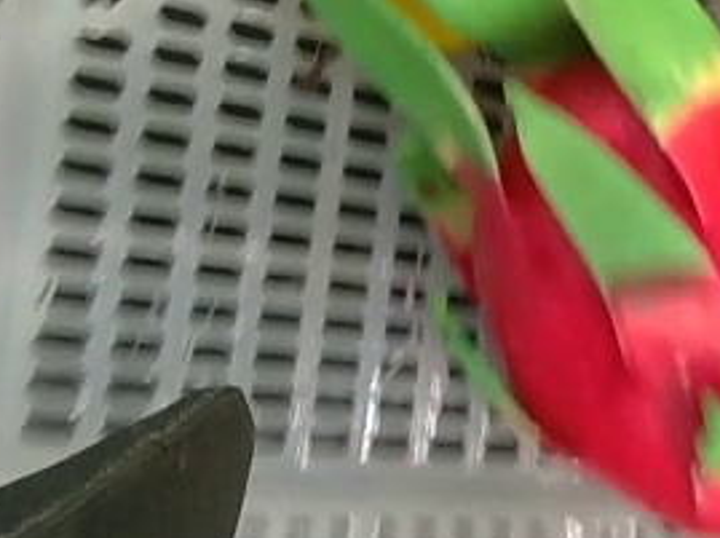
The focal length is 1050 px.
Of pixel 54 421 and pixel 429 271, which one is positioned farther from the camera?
pixel 429 271

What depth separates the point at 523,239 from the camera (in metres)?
0.213

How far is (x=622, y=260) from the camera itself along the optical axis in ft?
0.633

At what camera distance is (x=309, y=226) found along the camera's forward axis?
260 millimetres

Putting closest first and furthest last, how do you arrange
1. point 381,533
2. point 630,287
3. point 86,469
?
point 86,469
point 630,287
point 381,533

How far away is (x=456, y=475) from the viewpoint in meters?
0.269

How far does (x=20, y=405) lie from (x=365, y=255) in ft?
0.277

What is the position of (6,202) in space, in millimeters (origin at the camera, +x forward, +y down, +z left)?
(239, -14, 73)

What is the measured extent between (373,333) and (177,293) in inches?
1.88

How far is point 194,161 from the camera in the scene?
0.252 metres

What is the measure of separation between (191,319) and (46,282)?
3.2cm

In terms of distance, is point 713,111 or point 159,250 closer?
point 713,111

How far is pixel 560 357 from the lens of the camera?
0.685 ft

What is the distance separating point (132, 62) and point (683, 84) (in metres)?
0.124

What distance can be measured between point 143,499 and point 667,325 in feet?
0.360

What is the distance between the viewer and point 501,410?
26.8 centimetres

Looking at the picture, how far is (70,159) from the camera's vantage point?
246mm

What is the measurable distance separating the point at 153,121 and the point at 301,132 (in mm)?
34

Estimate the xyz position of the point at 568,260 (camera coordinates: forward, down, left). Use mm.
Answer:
(204, -2, -41)

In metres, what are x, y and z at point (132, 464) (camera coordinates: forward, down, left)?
(0.117, 0.021, 0.024)

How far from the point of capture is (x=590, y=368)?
0.205 m

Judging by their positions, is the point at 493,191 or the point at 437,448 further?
the point at 437,448

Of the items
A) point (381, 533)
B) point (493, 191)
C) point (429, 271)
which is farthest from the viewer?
point (429, 271)
